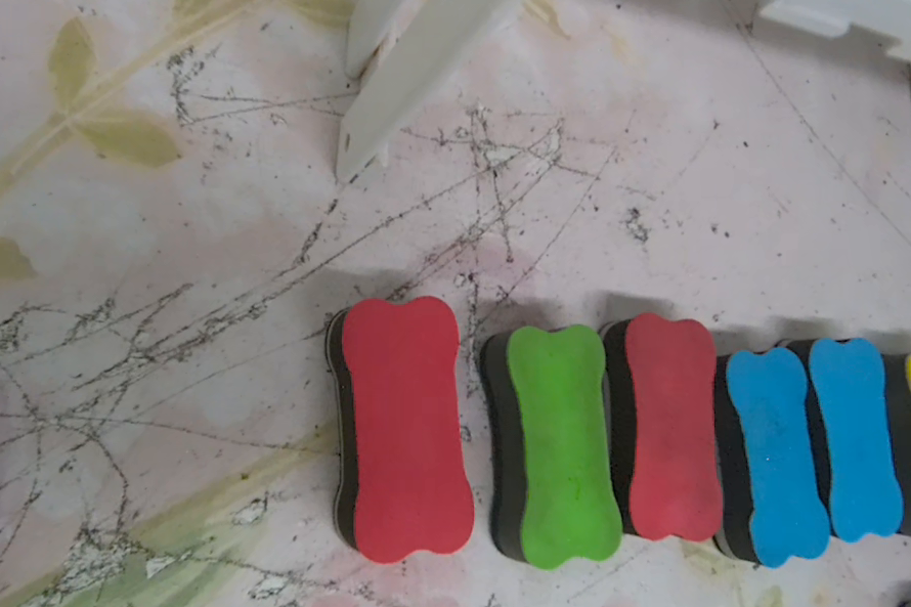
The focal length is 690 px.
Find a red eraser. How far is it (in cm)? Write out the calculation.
Pixel: (403, 426)
Endpoints: (343, 433), (459, 427)
Apparent span = sqrt((459 - 343)**2 + (433 - 427)**2) = 116 px
True span ~ 3.5 cm
Distance = focal length * true span / apparent span = 690 * 3.5 / 116 = 20.8 cm
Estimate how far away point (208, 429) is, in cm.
20.5
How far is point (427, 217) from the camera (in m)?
0.241
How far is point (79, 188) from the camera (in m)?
0.203
